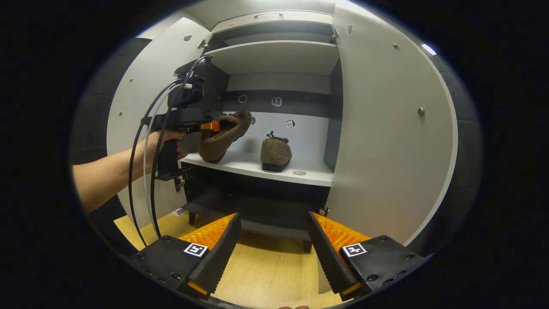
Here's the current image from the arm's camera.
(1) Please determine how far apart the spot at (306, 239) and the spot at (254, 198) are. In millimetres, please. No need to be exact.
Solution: 279
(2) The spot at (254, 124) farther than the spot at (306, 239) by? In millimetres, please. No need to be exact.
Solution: 300
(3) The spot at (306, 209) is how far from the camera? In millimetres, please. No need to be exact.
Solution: 474
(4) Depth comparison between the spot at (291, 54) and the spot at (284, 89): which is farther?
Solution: spot at (284, 89)
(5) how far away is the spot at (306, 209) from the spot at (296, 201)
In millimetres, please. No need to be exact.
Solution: 70
